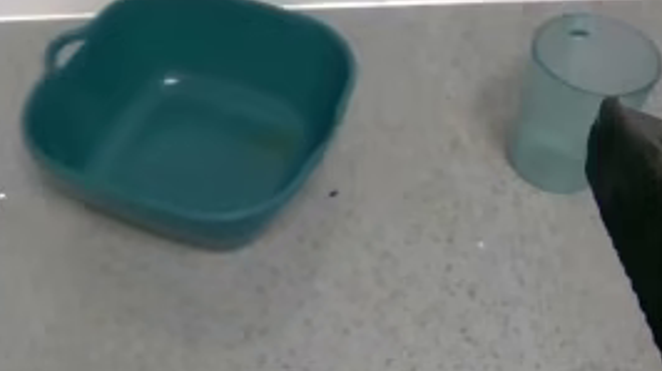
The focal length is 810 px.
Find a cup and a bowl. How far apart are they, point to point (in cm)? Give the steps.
Cup: pixel (596, 61), depth ≈ 57.2 cm
Bowl: pixel (180, 118), depth ≈ 66.2 cm
Gap across the image ≈ 30.4 cm
Depth gap = 66.2 - 57.2 = 9.0 cm
Distance = sqrt(gap across the image^2 + depth gap^2) = sqrt(30.4^2 + 9.0^2) = 31.7 cm
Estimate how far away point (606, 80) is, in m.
0.569
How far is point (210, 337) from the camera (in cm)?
53.2
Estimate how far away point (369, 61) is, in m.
0.704
